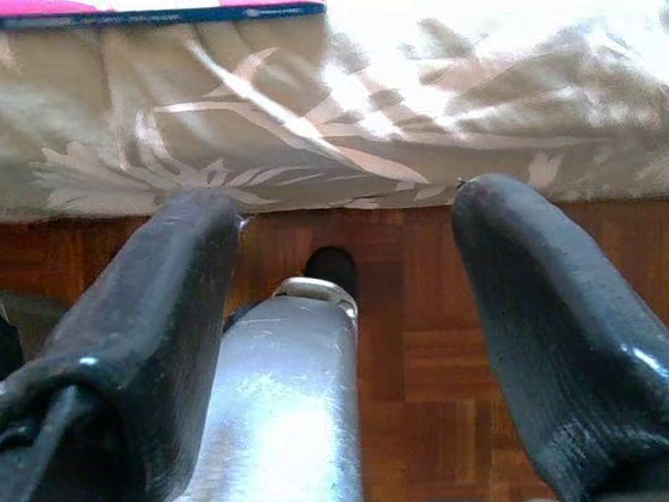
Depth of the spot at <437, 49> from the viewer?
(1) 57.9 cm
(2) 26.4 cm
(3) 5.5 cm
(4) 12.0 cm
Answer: (2)
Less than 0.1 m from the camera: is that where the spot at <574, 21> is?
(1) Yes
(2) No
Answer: (2)
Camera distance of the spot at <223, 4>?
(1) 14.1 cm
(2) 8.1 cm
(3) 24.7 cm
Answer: (3)
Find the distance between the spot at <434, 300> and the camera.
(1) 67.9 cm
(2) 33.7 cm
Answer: (1)
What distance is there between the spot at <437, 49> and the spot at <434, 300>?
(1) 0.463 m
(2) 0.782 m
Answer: (1)
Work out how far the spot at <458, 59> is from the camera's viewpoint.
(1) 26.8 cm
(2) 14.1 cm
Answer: (1)
